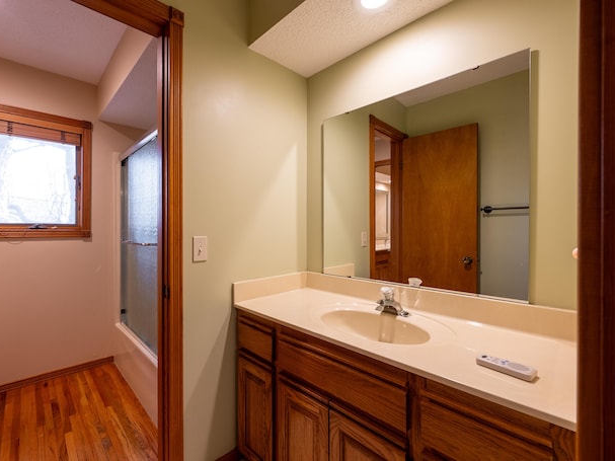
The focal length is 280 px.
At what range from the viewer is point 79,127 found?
250 cm

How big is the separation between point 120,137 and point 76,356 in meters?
2.00

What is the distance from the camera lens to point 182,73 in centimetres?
129

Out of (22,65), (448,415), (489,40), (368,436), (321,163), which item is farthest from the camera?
(22,65)

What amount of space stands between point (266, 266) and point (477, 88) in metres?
1.34

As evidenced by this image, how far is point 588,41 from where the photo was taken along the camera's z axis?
33cm

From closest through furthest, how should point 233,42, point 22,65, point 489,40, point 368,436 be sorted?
point 368,436, point 489,40, point 233,42, point 22,65

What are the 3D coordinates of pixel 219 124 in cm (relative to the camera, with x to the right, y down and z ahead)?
(-44, -53, 143)

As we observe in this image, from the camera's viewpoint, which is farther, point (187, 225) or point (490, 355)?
point (187, 225)

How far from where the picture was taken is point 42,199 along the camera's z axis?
238 centimetres

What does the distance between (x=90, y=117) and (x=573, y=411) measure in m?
3.48

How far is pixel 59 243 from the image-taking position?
242 centimetres

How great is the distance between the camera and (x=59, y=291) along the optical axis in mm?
2426

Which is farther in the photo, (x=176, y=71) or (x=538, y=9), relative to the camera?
(x=176, y=71)

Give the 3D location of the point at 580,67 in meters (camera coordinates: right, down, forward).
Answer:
(0.31, -0.19, 0.32)

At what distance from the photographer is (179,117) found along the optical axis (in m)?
1.28

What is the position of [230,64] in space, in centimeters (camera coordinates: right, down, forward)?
(-40, -86, 147)

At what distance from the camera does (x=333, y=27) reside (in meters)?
1.37

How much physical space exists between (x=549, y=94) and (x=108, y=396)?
123 inches

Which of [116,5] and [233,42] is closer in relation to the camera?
[116,5]

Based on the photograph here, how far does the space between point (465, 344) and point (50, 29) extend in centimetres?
294

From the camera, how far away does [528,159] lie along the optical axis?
1.04m

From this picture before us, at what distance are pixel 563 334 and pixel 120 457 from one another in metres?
2.19
